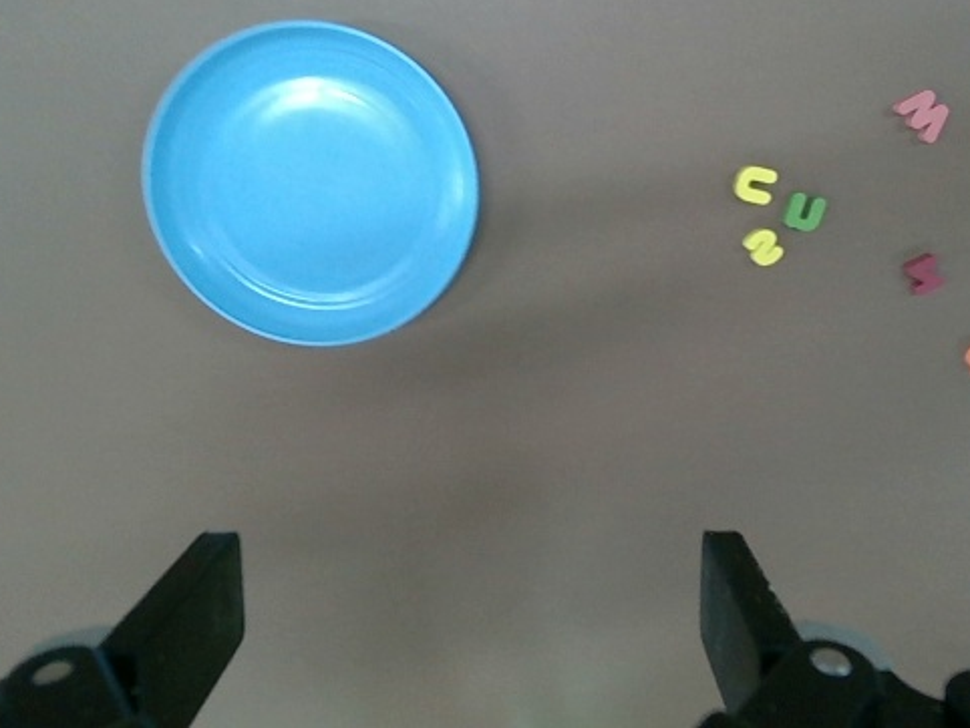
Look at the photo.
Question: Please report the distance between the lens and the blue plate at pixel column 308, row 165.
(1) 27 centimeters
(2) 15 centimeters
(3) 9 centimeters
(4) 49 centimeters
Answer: (4)

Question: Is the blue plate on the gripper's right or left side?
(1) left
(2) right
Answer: (1)

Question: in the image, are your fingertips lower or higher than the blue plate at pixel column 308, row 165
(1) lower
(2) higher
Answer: (1)

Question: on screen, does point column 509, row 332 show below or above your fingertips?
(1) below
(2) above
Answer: (2)

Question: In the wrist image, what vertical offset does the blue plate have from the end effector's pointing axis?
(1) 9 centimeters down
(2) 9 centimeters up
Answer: (2)

